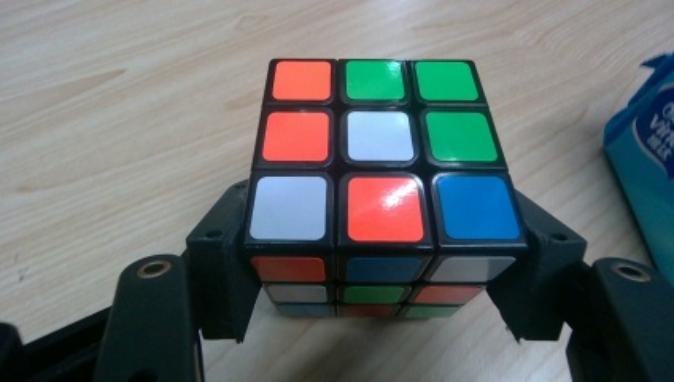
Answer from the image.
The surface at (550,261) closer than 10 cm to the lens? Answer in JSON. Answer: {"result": true}
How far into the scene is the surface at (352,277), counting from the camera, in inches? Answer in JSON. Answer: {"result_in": 3}
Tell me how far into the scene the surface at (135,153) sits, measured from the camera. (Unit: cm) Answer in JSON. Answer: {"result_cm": 15}
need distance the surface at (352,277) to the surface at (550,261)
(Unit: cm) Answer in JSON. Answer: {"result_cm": 4}
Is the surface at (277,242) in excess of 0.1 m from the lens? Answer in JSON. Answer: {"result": false}
